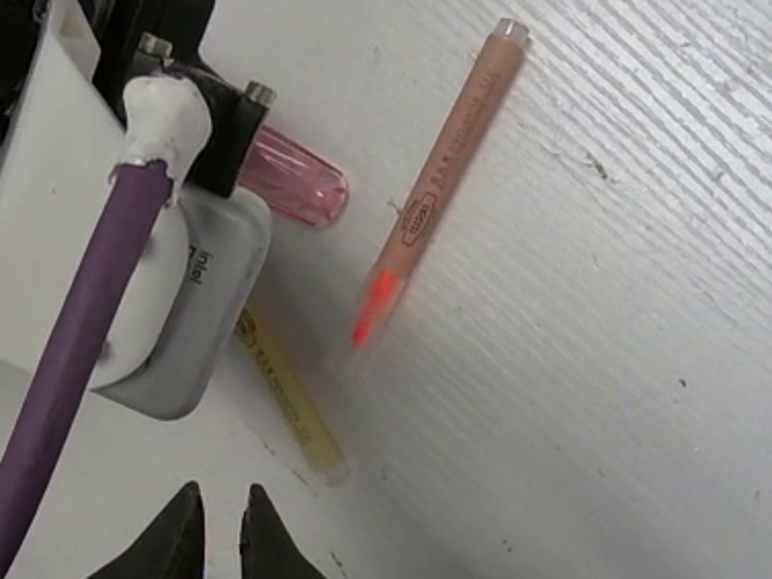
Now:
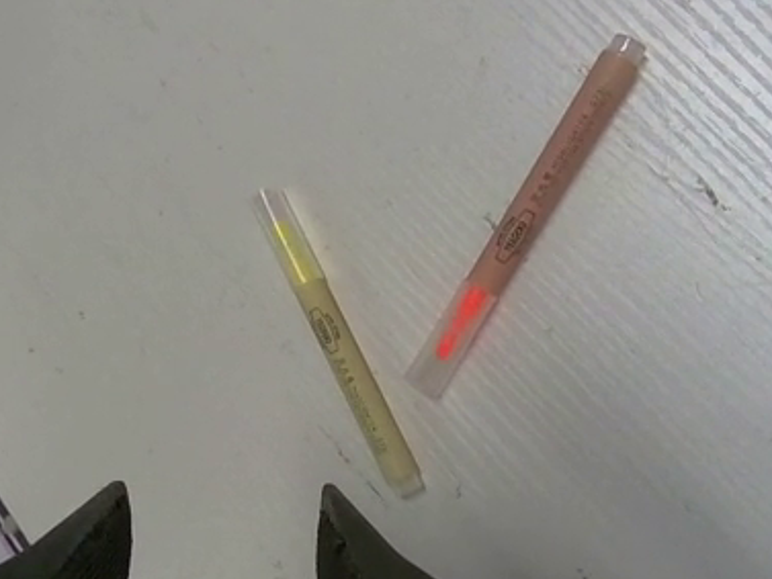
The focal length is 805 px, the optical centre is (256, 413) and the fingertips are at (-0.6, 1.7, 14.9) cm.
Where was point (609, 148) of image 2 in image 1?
[502, 128]
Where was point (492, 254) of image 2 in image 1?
[398, 238]
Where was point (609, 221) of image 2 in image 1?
[506, 200]
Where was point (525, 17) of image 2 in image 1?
[413, 5]
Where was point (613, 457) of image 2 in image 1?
[527, 428]
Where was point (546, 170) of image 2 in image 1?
[443, 153]
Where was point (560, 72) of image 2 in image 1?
[450, 57]
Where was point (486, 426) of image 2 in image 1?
[405, 407]
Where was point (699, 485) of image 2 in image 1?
[609, 450]
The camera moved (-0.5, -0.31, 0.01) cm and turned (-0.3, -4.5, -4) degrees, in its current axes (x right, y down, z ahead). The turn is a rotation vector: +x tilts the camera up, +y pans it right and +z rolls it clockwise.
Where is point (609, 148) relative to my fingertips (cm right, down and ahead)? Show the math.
Same point in image 1: (502, 128)
Lens distortion: small, but the point shifts too little to triangulate reliably
Estimated depth ~ 23.6 cm
Right of the camera ~ 10.5 cm
Down from the camera ~ -7.9 cm
Offset = (right, down, depth) - fingertips = (10.5, -7.9, 23.6) - (-0.6, 1.7, 14.9) = (11.1, -9.6, 8.7) cm
Between the fingers? no
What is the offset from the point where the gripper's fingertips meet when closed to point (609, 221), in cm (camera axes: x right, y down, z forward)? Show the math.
Same point in image 1: (506, 200)
Lens distortion: small, but the point shifts too little to triangulate reliably
Estimated depth ~ 23.8 cm
Right of the camera = (x - centre x) * depth / focal length = (609 - 256) * 23.8 / 805 = 10.4 cm
Down from the camera = (y - centre y) * depth / focal length = (221 - 413) * 23.8 / 805 = -5.7 cm
Offset = (right, down, depth) - fingertips = (10.4, -5.7, 23.8) - (-0.6, 1.7, 14.9) = (11.0, -7.4, 8.9) cm
Between the fingers? no
